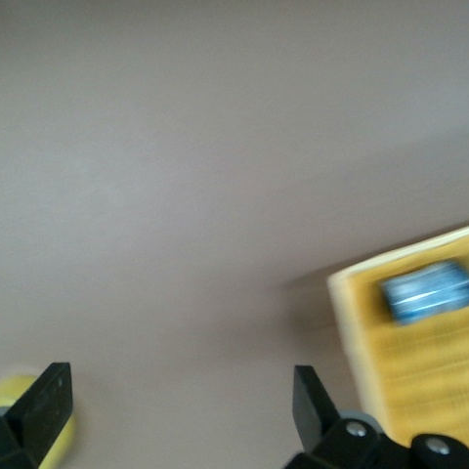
1. Tell me which way, left or right, the TCP should go for the yellow basket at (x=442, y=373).
Right, judging by the image.
2. how far do I still have to push forward to be even with the yellow basket
Close to 22.0 cm.
